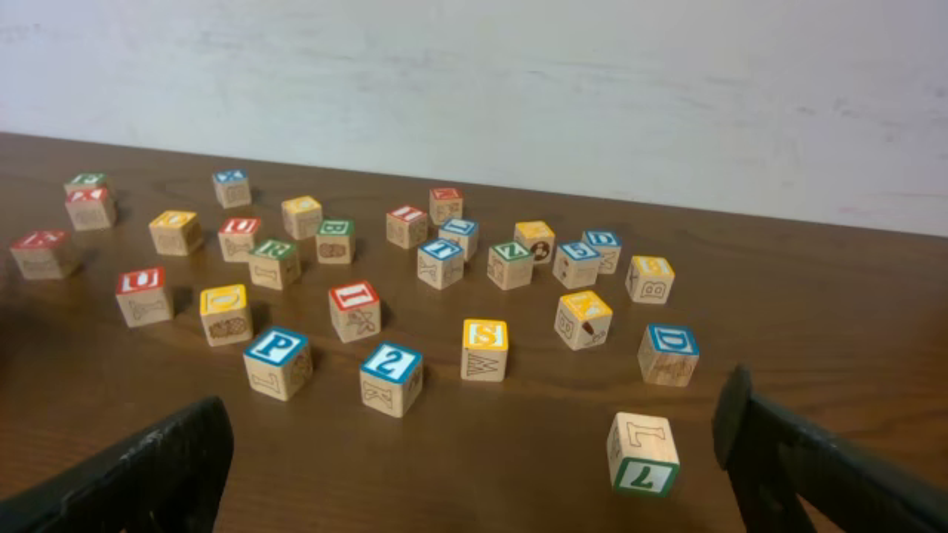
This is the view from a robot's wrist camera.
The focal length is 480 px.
Query: To approach the cube located at <390, 372> from the side facing the yellow block located at <222, 298>, do I come in from the left or right, in the camera view?
Result: left
Query: If the picture were reflected across its vertical centre line, is the yellow block located at <222, 298> then to the left or right of the cube located at <390, 372>?
Result: right
